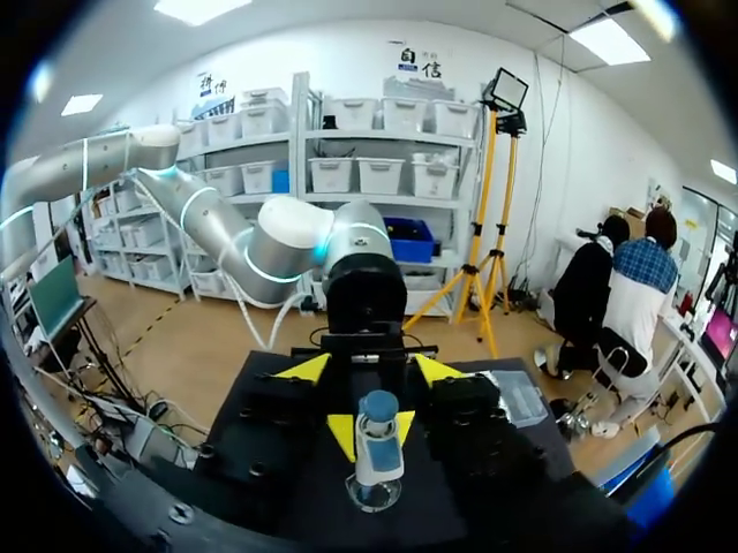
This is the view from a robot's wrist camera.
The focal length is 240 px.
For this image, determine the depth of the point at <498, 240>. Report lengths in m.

1.627 meters.

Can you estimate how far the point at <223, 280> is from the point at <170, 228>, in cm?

87.0 centimeters.

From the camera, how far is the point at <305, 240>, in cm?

30.9 centimeters.

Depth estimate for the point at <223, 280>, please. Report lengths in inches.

70.2 inches.

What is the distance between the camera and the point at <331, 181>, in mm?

1483 millimeters.

